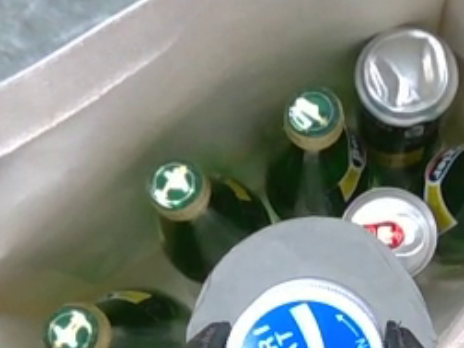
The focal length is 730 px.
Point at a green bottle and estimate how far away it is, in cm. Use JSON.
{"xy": [201, 231], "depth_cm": 38.2}
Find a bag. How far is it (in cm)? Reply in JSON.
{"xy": [0, 212], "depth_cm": 31.5}
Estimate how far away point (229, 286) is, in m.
0.157
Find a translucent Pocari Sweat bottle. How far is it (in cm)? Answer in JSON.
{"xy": [308, 291], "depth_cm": 12.9}
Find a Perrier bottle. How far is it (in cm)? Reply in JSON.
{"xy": [312, 179], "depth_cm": 39.5}
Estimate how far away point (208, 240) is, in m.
0.391
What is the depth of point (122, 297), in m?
0.392
